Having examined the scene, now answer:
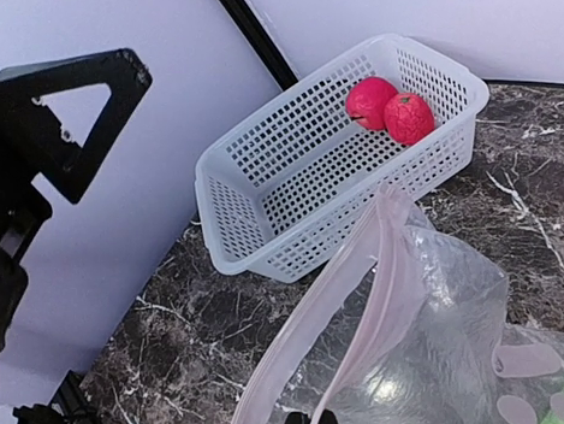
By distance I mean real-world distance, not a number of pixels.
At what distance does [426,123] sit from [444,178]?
0.266 ft

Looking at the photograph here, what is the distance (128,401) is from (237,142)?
0.410m

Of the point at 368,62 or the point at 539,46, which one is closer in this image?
the point at 539,46

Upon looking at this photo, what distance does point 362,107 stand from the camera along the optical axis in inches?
21.27

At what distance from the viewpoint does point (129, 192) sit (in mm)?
683

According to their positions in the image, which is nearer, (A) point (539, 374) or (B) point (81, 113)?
(A) point (539, 374)

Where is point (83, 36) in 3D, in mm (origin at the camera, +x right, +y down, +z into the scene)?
(-326, -283, 579)

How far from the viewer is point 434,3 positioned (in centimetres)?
50.8

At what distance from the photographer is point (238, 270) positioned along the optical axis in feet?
1.332

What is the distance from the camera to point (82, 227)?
2.082 feet

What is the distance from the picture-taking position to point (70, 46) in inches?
22.36

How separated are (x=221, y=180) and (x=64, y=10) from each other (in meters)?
0.385

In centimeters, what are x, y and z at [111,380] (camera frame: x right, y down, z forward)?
(-26.9, 25.8, 56.9)

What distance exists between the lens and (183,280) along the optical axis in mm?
622

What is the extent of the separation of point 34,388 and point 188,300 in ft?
1.169

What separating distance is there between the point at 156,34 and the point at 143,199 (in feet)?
0.963

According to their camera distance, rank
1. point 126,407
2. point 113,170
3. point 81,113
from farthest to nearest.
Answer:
point 113,170, point 81,113, point 126,407

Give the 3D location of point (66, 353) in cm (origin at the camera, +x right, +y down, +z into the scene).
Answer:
(-38.5, 24.7, 63.6)

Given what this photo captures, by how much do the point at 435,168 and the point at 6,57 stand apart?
0.622 meters

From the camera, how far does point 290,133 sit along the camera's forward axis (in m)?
0.605

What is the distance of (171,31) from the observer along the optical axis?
0.681 meters

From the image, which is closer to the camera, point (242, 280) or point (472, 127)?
point (472, 127)

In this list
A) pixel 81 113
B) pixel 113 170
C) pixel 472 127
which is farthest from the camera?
pixel 113 170
